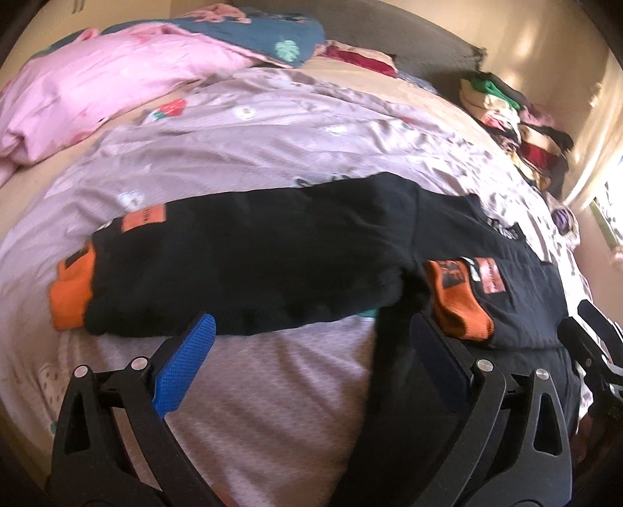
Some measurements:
deeper of pixel (250,79) and pixel (279,74): pixel (279,74)
front-most of pixel (433,87), pixel (287,326): pixel (287,326)
pixel (132,259) distance from lens: 14.5 cm
depth at pixel (454,318): 17.4 cm
3D dist pixel (287,326) to pixel (454,318): 14.1 cm
pixel (177,76) depth estimate: 40.4 cm
